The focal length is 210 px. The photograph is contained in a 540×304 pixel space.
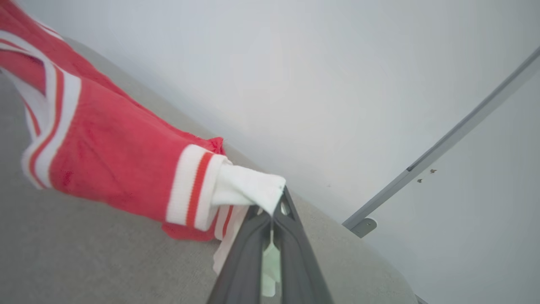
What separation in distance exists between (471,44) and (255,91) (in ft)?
1.376

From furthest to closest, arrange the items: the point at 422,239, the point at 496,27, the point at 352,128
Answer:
the point at 422,239 > the point at 352,128 > the point at 496,27

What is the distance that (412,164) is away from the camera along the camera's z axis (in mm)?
467

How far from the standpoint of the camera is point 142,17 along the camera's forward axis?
1.842 ft

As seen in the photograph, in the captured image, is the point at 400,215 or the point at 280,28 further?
the point at 400,215

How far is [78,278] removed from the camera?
0.210 m

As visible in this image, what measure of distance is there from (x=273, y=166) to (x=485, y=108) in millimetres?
488

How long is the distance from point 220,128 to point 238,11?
31.1cm

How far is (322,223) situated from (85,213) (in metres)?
0.358

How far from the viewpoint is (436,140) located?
16.70 inches

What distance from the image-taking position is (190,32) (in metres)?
0.523

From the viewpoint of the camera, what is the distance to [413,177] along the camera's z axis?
0.524 m

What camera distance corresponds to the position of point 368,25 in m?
0.373

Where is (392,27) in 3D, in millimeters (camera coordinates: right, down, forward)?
(218, -219, 359)

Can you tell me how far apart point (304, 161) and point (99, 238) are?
17.71 inches

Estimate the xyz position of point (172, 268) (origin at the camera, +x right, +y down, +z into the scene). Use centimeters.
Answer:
(-11.5, 13.9, 24.8)

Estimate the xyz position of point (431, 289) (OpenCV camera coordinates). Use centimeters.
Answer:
(53.8, 45.4, 67.1)

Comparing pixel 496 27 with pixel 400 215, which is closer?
pixel 496 27

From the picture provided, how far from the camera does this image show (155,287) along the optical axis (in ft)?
0.752

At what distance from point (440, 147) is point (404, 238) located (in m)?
0.313

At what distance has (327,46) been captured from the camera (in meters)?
0.415

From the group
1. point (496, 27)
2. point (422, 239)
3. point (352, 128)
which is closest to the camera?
point (496, 27)

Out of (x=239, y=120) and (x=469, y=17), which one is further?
(x=239, y=120)
